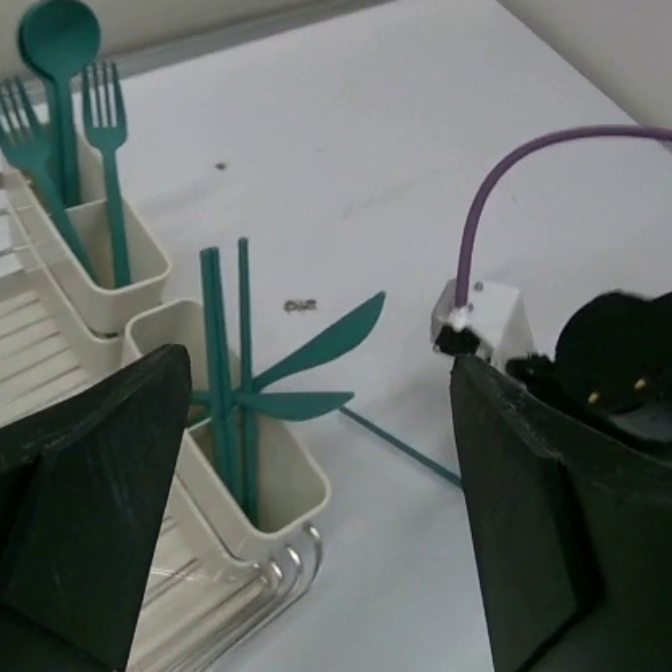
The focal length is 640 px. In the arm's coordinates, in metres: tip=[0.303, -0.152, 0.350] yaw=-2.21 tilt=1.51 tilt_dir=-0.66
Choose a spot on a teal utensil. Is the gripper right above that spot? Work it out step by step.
Teal utensil: pixel (104, 117)
Going straight down, the gripper lands at: (243, 543)
Offset right in the image ~ -0.101 m
Offset up in the image ~ 0.205 m
Image right, in the arm's axes = (cos(yaw), sin(yaw)) = (cos(-2.21), sin(-2.21)) = (-0.597, -0.803)
Image up, in the arm's axes = (-sin(yaw), cos(yaw)) = (0.803, -0.597)
Move = offset right * image right + offset up * image up = -0.101 * (-0.597, -0.803) + 0.205 * (0.803, -0.597) = (0.225, -0.041) m
New position = tip + move = (0.303, -0.152) + (0.225, -0.041) = (0.528, -0.193) m
Length of the move = sqrt(0.225**2 + (-0.041)**2) = 0.229 m
Lined up (within 0.02 m)? 0.229 >= 0.02, so no
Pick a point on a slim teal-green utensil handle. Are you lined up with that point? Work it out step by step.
Slim teal-green utensil handle: pixel (113, 201)
Going straight down, the gripper lands at: (243, 543)
Offset right in the image ~ -0.092 m
Offset up in the image ~ 0.174 m
Image right, in the arm's axes = (cos(yaw), sin(yaw)) = (cos(-2.21), sin(-2.21)) = (-0.597, -0.803)
Image up, in the arm's axes = (-sin(yaw), cos(yaw)) = (0.803, -0.597)
Move = offset right * image right + offset up * image up = -0.092 * (-0.597, -0.803) + 0.174 * (0.803, -0.597) = (0.195, -0.030) m
New position = tip + move = (0.303, -0.152) + (0.195, -0.030) = (0.498, -0.182) m
Length of the move = sqrt(0.195**2 + (-0.030)**2) = 0.197 m
Lined up (within 0.02 m)? 0.197 >= 0.02, so no
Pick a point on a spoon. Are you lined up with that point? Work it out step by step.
Spoon: pixel (60, 34)
Going straight down, the gripper lands at: (243, 543)
Offset right in the image ~ -0.132 m
Offset up in the image ~ 0.243 m
Image right, in the arm's axes = (cos(yaw), sin(yaw)) = (cos(-2.21), sin(-2.21)) = (-0.597, -0.803)
Image up, in the arm's axes = (-sin(yaw), cos(yaw)) = (0.803, -0.597)
Move = offset right * image right + offset up * image up = -0.132 * (-0.597, -0.803) + 0.243 * (0.803, -0.597) = (0.274, -0.039) m
New position = tip + move = (0.303, -0.152) + (0.274, -0.039) = (0.577, -0.191) m
Length of the move = sqrt(0.274**2 + (-0.039)**2) = 0.277 m
Lined up (within 0.02 m)? 0.277 >= 0.02, so no
